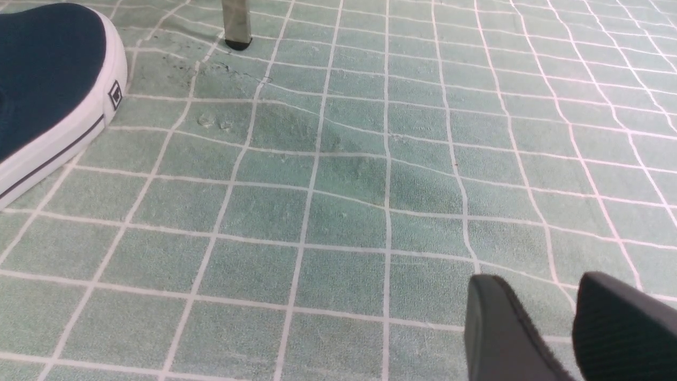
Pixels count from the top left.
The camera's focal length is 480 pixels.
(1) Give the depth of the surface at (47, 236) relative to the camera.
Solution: 24.8 cm.
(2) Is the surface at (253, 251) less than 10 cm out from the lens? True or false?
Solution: False.
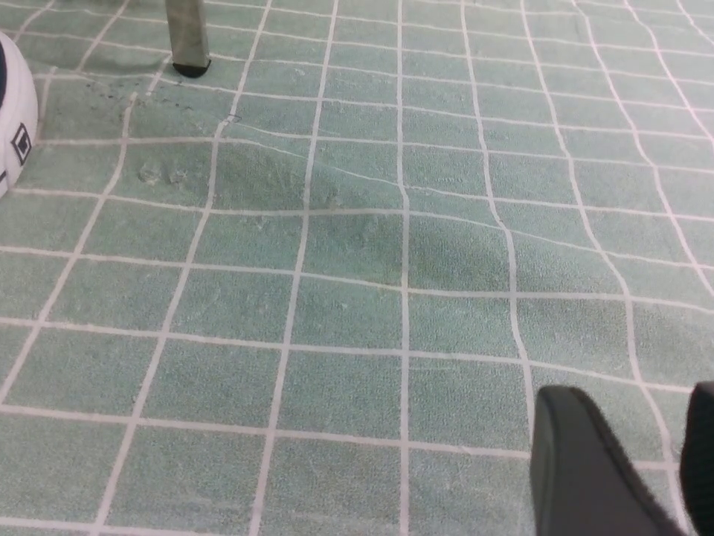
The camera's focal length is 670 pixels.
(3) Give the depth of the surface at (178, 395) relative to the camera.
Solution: 24.2 cm.
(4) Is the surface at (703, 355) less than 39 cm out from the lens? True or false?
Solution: True.
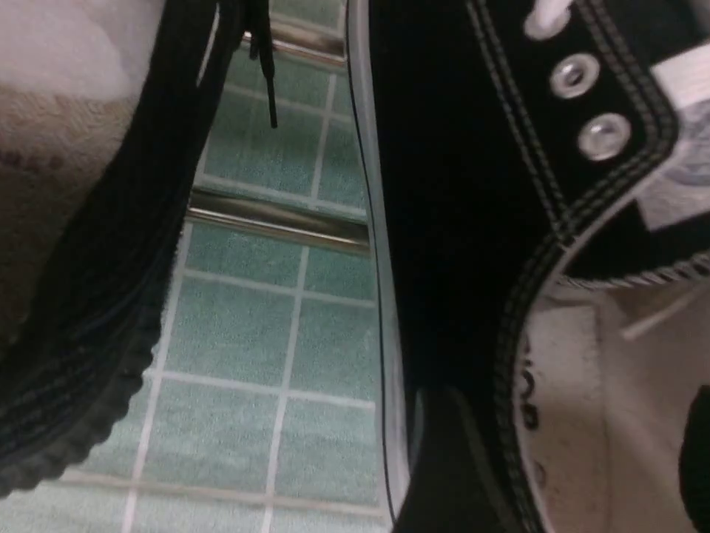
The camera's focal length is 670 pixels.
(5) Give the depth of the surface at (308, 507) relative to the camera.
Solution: 24.5 cm.
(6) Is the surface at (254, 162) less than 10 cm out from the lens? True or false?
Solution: False.
